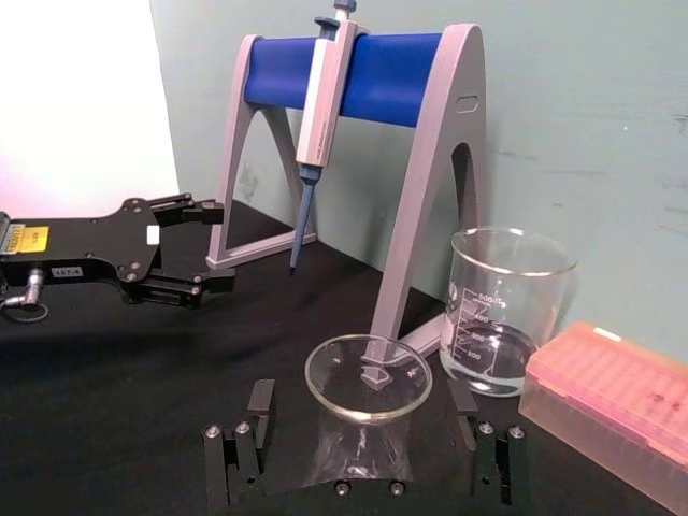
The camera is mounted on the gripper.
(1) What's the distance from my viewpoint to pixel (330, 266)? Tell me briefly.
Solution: Along the camera's viewing axis, pixel (330, 266) is 22.1 in out.
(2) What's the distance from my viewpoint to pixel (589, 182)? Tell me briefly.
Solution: Along the camera's viewing axis, pixel (589, 182) is 13.2 in out.
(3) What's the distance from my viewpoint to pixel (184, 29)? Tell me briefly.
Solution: Along the camera's viewing axis, pixel (184, 29) is 31.2 in out.
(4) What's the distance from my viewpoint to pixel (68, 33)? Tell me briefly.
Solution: Along the camera's viewing axis, pixel (68, 33) is 32.1 in out.
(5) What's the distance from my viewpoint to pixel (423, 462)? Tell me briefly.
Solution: Along the camera's viewing axis, pixel (423, 462) is 11.4 in out.
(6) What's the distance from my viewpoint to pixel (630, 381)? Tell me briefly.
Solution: Along the camera's viewing axis, pixel (630, 381) is 11.5 in out.
